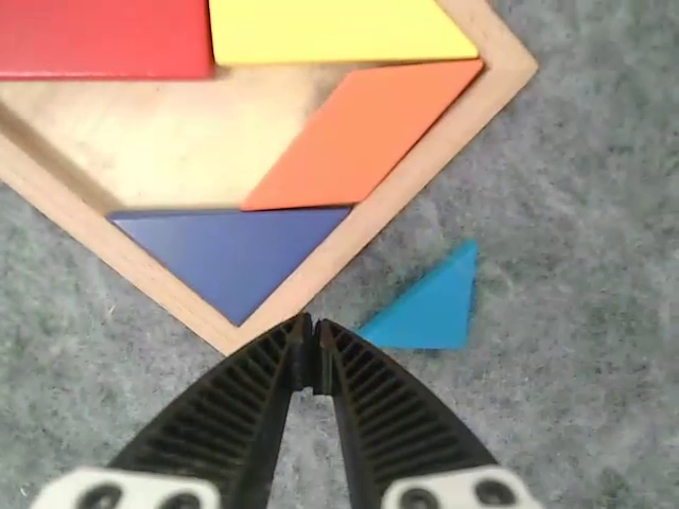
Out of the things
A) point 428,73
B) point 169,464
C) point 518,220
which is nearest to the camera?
point 169,464

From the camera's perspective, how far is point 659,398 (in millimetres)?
171

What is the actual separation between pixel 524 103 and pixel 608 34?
0.030 m

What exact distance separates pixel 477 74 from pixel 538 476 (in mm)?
143

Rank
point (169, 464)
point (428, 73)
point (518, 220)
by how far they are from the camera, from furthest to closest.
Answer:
point (518, 220), point (428, 73), point (169, 464)

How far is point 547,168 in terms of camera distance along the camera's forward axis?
14.9 cm

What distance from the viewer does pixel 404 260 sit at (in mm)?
154

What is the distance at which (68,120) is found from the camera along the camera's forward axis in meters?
0.136

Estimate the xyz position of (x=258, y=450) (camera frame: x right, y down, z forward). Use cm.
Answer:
(-1.4, 3.7, 9.0)

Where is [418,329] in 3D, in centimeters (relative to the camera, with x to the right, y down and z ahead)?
(2.7, 2.5, 15.2)

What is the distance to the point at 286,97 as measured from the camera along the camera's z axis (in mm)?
137

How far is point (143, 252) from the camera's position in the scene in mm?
140

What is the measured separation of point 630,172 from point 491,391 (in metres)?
0.084

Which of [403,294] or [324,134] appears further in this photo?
[403,294]

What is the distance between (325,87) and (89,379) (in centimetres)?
12.1

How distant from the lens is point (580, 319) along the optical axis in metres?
0.162

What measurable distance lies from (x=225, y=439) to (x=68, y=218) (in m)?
0.085

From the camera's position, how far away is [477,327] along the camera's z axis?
0.530 feet

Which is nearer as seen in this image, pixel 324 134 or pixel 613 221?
pixel 324 134

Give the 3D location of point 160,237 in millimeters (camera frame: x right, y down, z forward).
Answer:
(-50, -4, 140)

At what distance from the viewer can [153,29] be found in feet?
0.401

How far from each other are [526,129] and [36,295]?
0.160m

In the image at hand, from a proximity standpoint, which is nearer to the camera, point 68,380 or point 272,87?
point 272,87
